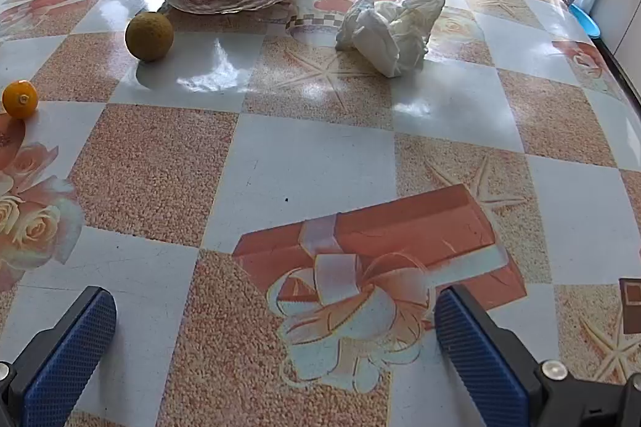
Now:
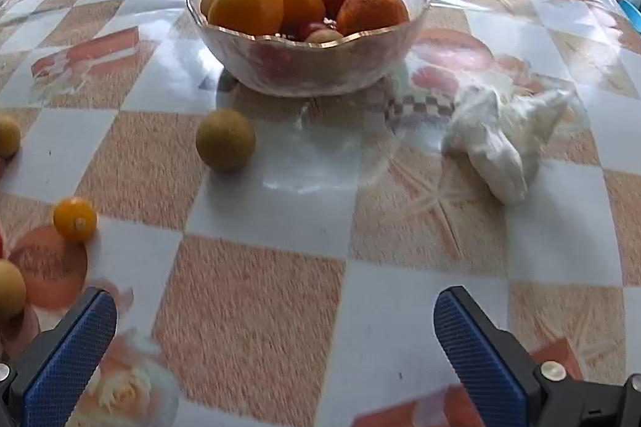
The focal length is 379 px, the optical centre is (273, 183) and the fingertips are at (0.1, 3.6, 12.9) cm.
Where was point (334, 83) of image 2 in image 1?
out of view
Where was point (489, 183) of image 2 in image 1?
[371, 60]
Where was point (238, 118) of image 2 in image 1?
[160, 16]
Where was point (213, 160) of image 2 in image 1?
[137, 48]
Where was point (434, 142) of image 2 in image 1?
[328, 41]
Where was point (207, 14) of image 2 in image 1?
out of view
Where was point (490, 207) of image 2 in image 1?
[376, 81]
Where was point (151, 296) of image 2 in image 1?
[73, 149]
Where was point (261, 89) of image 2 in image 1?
[183, 6]
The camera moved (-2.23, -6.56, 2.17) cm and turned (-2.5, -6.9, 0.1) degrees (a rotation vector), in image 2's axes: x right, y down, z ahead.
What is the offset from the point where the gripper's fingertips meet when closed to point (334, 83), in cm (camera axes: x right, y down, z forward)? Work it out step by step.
Same point in image 1: out of view, so can't triangulate
Depth by eye ≈ 15.8 cm
Right of the camera = (x - centre x) · depth / focal length = (334 - 273) · 15.8 / 379 = 2.5 cm
Down from the camera = (y - centre y) · depth / focal length = (83 - 183) · 15.8 / 379 = -4.2 cm
From the fingertips = (right, down, depth) - fingertips = (2.5, -4.2, 15.8) - (0.1, 3.6, 12.9) = (2.4, -7.8, 2.9) cm
Between the fingers? no
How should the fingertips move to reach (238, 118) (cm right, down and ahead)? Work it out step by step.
Same point in image 1: (160, 16)
Lens distortion: too large to triangulate
Depth by eye ≈ 15.3 cm
Right of the camera = (x - centre x) · depth / focal length = (238 - 273) · 15.3 / 379 = -1.4 cm
Down from the camera = (y - centre y) · depth / focal length = (118 - 183) · 15.3 / 379 = -2.6 cm
From the fingertips = (right, down, depth) - fingertips = (-1.4, -2.6, 15.3) - (0.1, 3.6, 12.9) = (-1.5, -6.2, 2.4) cm
Between the fingers? no
